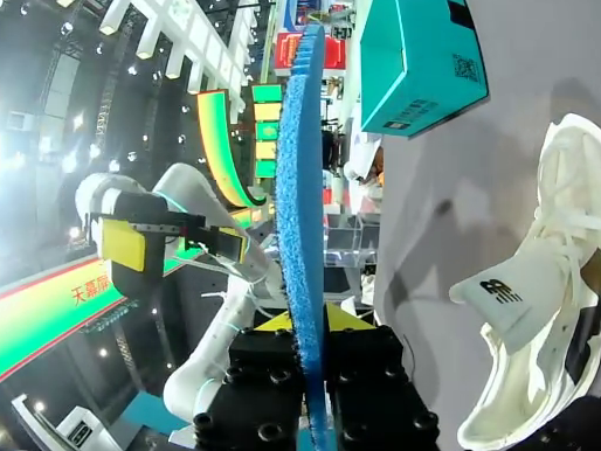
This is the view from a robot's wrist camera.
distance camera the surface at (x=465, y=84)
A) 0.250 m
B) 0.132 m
A
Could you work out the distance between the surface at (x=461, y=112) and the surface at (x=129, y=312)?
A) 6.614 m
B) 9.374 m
A
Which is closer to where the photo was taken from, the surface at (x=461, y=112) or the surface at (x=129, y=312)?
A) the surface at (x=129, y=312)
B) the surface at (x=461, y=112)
B
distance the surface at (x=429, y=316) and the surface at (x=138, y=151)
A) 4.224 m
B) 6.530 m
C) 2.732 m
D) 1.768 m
B
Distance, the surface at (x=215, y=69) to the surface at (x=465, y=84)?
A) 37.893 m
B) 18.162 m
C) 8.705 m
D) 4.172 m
C
